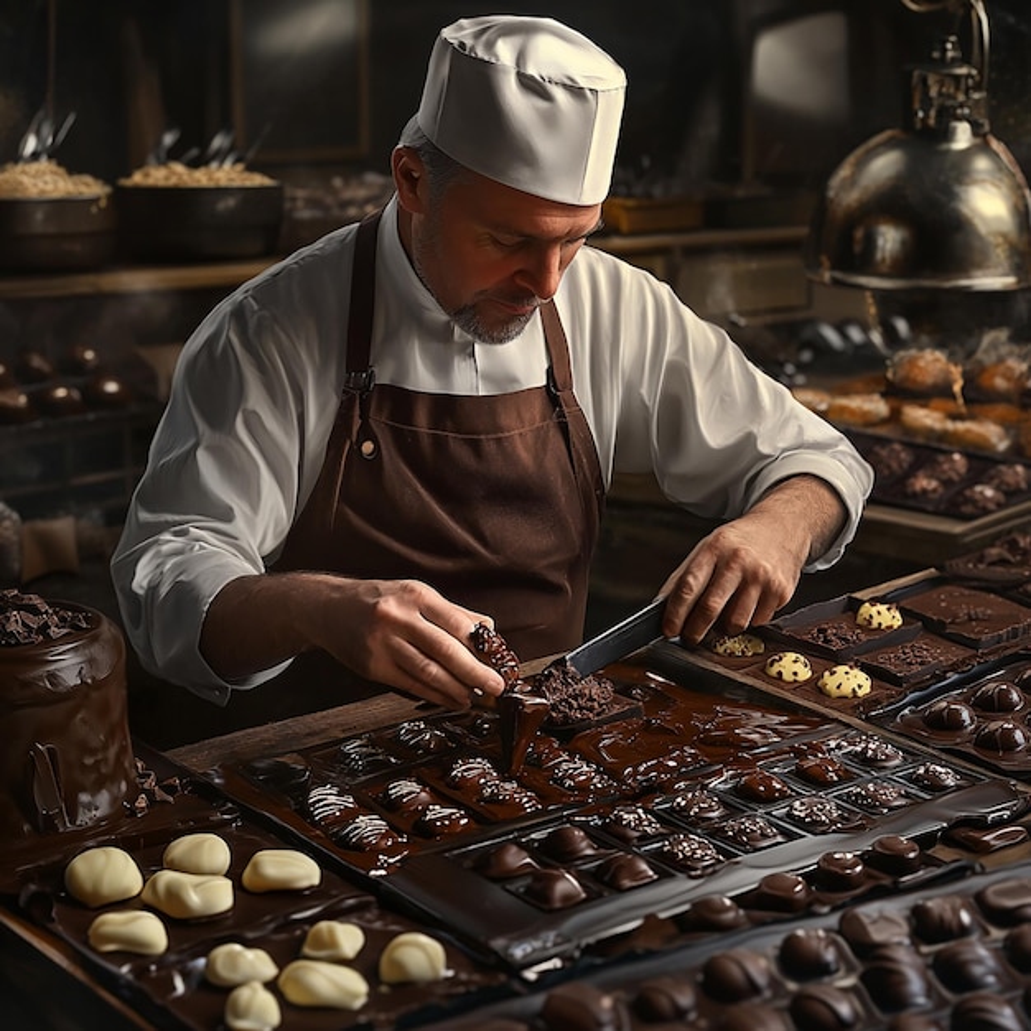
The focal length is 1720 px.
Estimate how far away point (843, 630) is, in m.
3.031
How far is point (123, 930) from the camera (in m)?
1.905
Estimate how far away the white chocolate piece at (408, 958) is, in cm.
186.1
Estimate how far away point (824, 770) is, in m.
2.408
